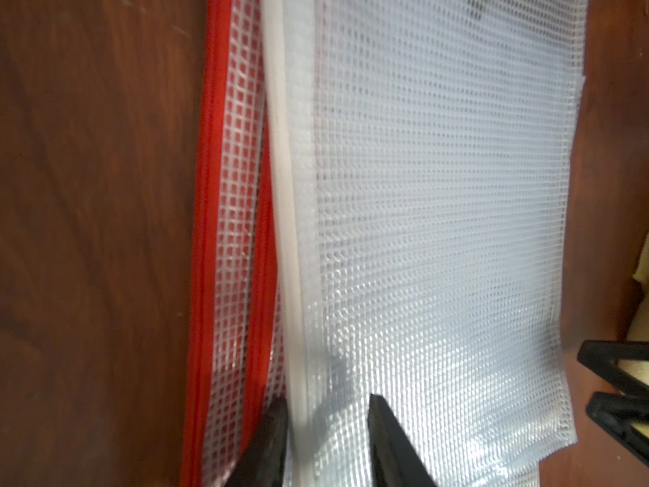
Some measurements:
<question>I wonder if the spot at pixel <26, 64> is further away from the camera than the spot at pixel <482, 102>. Return a boolean.</question>
<answer>false</answer>
<question>What's the distance from my viewpoint to the spot at pixel <497, 130> in m?</question>
<answer>0.127 metres.</answer>
<question>distance camera the spot at pixel <75, 115>
Report lengths in m.</question>
<answer>That's 0.073 metres.</answer>
<question>how far away is the spot at pixel <507, 240> from the camera in this shot
Report lengths in m.</question>
<answer>Maybe 0.138 metres.</answer>
<question>how far away is the spot at pixel <567, 391> from the camera in this shot
Report lengths in m.</question>
<answer>About 0.178 metres.</answer>
<question>How far off is the spot at pixel <482, 102> from the spot at pixel <497, 130> in m?</question>
<answer>Roughly 0.015 metres in a straight line.</answer>
<question>how far away is the spot at pixel <150, 334> from the camera in this shot
Report lengths in m.</question>
<answer>That's 0.083 metres.</answer>
